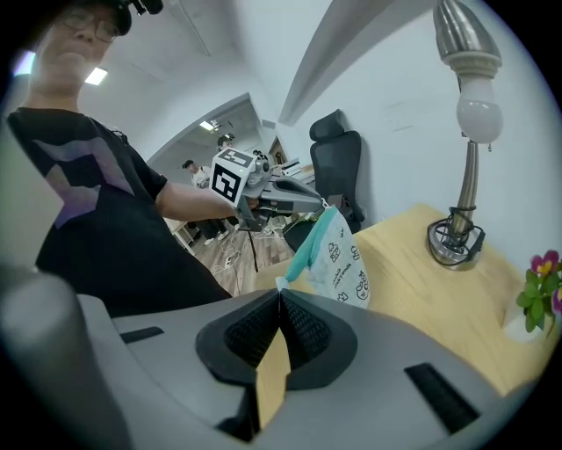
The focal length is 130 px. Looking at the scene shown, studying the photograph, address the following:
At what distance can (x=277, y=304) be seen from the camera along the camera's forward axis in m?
0.103

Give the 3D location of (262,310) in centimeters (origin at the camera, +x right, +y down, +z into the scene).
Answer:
(-1.3, 6.0, 8.2)

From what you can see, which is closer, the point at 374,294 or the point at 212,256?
the point at 374,294

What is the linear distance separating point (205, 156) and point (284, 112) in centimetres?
356.6

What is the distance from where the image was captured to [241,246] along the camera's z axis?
2.099 metres

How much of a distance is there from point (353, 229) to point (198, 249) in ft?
10.105

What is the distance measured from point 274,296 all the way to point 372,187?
965 millimetres

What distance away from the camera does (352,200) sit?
0.795 m

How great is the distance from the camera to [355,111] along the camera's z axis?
1.811ft

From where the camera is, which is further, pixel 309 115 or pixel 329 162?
pixel 309 115

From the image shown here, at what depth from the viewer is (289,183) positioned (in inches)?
9.83

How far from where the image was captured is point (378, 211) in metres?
0.802

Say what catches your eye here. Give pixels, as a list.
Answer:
- pouch (344,257)

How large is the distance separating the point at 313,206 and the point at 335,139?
2.707 ft

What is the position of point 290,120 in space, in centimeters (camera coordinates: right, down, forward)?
(13.8, -144.6, 157.9)

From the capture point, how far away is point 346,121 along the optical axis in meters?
0.672

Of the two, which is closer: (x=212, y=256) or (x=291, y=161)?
(x=291, y=161)

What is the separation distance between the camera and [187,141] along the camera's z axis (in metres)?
3.271
